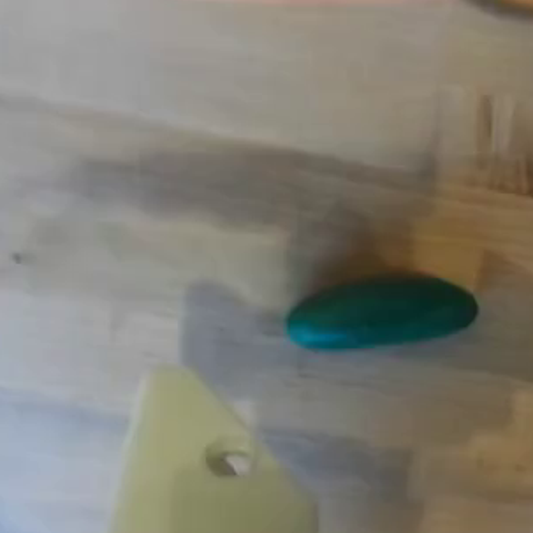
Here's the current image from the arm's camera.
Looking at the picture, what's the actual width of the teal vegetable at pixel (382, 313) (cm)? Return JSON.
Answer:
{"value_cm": 3.3}
